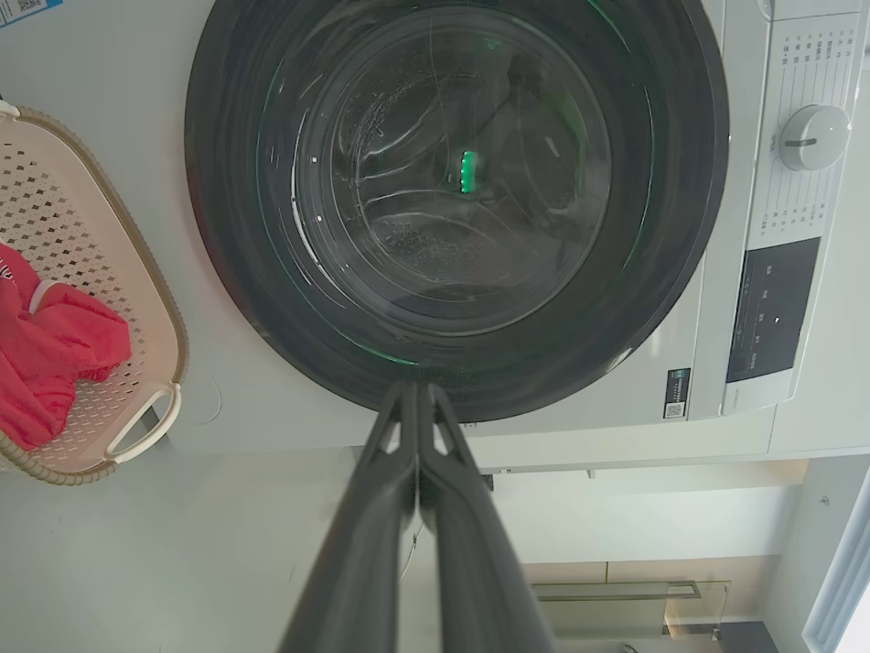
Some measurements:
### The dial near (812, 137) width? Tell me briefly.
Approximately 0.055 metres.

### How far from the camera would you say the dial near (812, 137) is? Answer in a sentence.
It's about 0.335 metres away.

